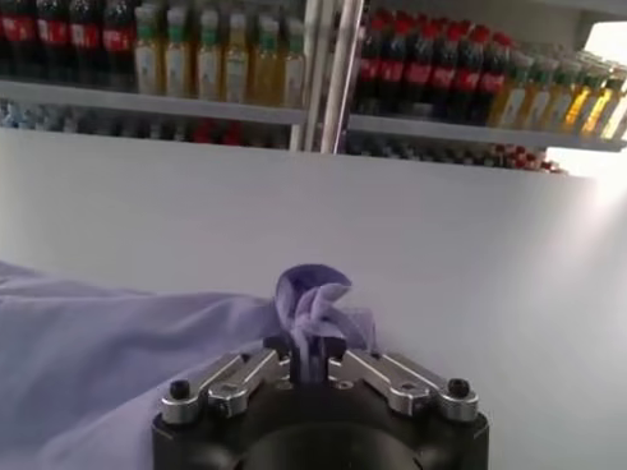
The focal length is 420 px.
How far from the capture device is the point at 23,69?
37.24 inches

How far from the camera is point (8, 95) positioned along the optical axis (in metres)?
0.942

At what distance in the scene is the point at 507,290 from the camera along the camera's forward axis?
39.6cm

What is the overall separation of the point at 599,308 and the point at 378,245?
0.205 metres

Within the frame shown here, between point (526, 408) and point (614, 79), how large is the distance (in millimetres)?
1297

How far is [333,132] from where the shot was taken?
103.2cm

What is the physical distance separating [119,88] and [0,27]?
27.3 cm

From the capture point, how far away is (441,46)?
3.677 ft

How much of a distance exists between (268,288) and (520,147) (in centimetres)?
139.7

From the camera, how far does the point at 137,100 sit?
99.6cm

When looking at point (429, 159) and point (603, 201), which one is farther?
point (429, 159)

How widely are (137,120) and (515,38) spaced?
1.275 m

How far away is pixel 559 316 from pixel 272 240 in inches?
10.30

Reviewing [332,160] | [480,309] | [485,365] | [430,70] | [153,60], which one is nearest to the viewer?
[485,365]

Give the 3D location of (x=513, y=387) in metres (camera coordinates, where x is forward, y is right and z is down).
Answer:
(0.296, 0.136, 0.104)

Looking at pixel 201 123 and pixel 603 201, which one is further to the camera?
pixel 201 123

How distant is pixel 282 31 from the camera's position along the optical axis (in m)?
1.048

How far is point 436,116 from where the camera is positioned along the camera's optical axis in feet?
3.934

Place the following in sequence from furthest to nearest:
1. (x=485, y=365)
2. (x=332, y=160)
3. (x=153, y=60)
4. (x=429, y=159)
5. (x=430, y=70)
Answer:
(x=429, y=159)
(x=430, y=70)
(x=153, y=60)
(x=332, y=160)
(x=485, y=365)

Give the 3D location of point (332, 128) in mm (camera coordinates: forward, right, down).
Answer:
(1027, 43, -256)

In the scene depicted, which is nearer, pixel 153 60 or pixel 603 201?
pixel 603 201

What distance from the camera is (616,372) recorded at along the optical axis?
331mm

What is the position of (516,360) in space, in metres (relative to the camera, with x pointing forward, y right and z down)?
(0.319, 0.148, 0.092)
